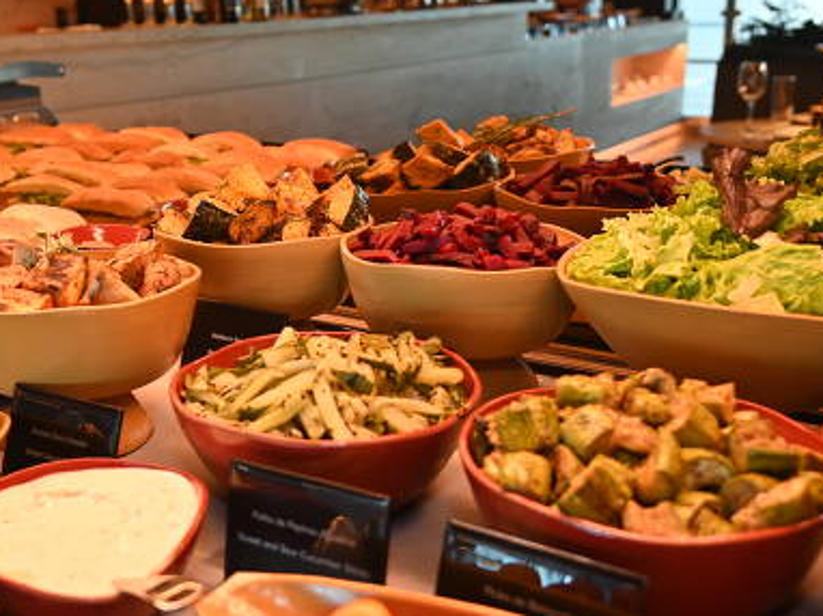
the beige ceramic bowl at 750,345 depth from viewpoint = 96 centimetres
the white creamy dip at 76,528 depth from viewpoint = 91 centimetres
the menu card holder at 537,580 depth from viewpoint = 78 centimetres
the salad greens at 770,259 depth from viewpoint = 99 centimetres
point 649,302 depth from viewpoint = 99 centimetres
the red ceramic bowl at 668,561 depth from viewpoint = 75 centimetres
